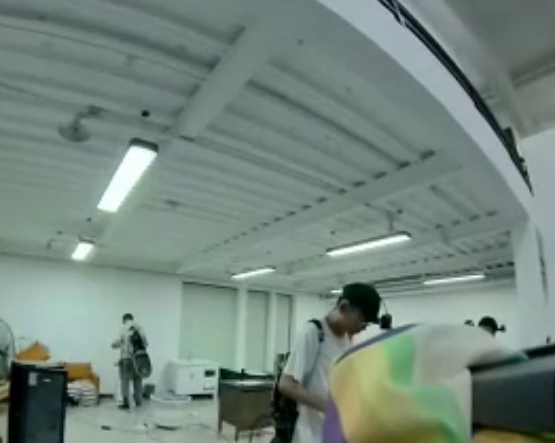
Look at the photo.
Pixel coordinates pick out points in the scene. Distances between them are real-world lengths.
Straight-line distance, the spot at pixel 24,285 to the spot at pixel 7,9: 15.7 feet.
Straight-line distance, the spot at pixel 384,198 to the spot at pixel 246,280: 10.4 feet.
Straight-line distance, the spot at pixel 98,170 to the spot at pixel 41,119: 2.7 feet.
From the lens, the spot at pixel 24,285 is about 13.8 feet away.
